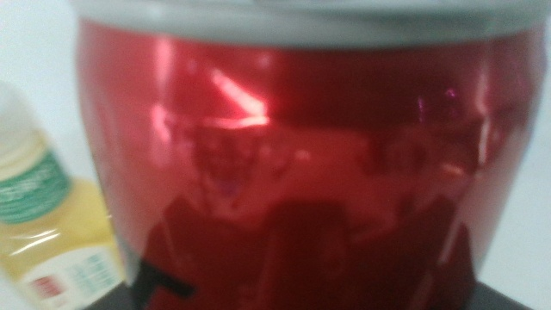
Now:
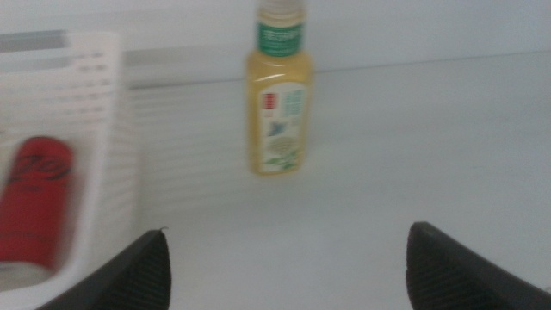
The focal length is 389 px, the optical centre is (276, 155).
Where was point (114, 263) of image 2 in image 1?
on the gripper
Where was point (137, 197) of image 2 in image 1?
out of view
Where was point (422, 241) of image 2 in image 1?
on the gripper
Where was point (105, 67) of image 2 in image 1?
out of view
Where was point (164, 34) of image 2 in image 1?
out of view
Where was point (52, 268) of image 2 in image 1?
out of view
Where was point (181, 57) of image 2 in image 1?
out of view
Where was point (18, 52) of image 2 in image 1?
out of view
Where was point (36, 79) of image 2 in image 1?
out of view
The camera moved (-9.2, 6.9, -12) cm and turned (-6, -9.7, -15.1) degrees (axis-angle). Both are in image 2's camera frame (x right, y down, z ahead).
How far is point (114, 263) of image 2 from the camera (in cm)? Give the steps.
Match in image 1: it moves with the camera, so can't triangulate
Depth ≈ 9.4 cm
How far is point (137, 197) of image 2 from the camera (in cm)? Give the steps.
Match in image 1: out of view, so can't triangulate
Depth ≈ 41.4 cm
